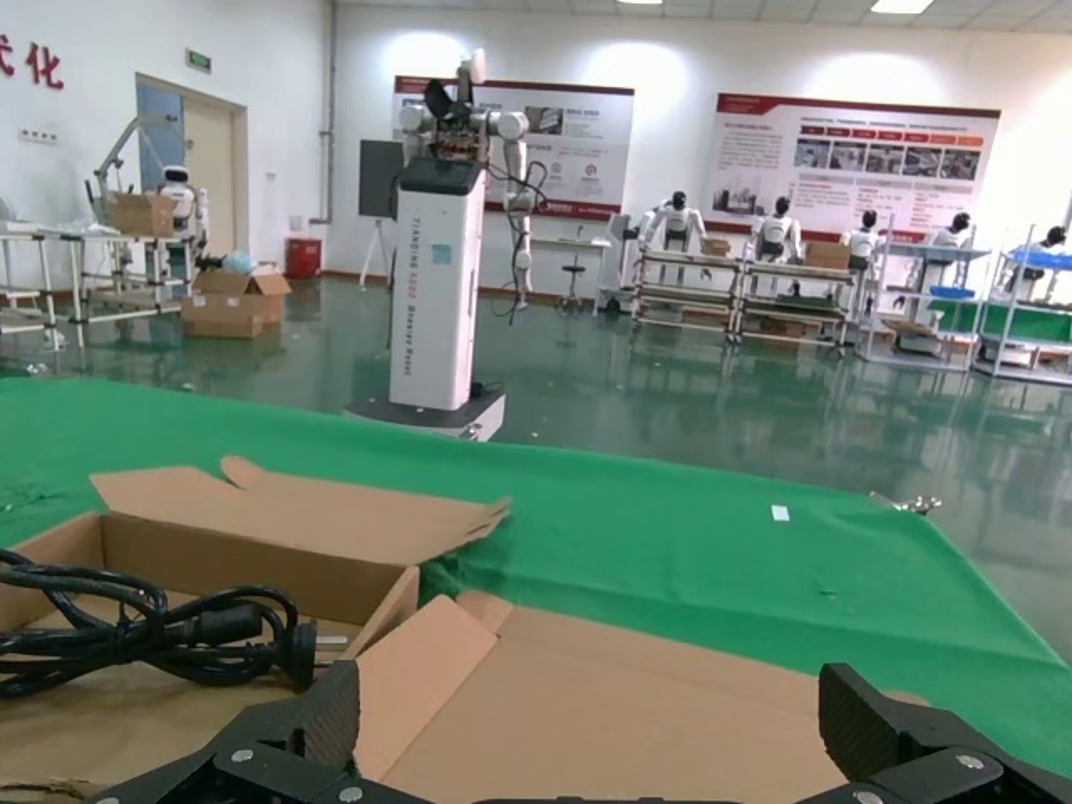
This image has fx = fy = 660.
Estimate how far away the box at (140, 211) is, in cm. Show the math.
Actual size ≈ 30.2 cm
Edge pixels: (139, 237), (141, 195)
Size in the image = √((141 - 139)² + (237 - 195)²) = 42 px
Distance from the camera = focal length · actual size / size in the image = 660 · 30.2 / 42 = 474.6 cm
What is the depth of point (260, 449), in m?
0.76
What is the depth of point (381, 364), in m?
4.43
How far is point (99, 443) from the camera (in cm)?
73.6
